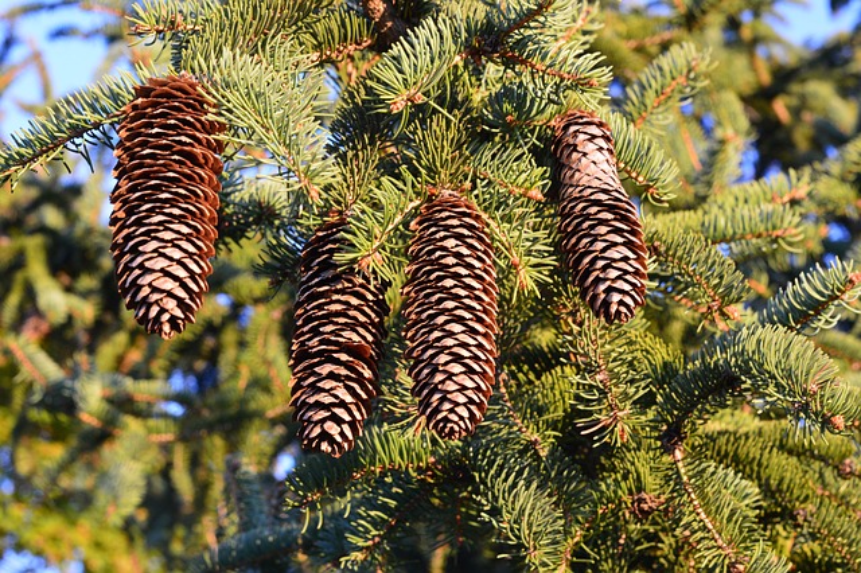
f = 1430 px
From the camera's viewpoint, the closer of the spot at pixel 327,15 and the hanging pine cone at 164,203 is the hanging pine cone at 164,203.
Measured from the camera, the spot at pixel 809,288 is 0.779 m away.
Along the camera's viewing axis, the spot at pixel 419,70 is 0.716 m out.
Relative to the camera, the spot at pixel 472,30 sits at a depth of 0.753 m.
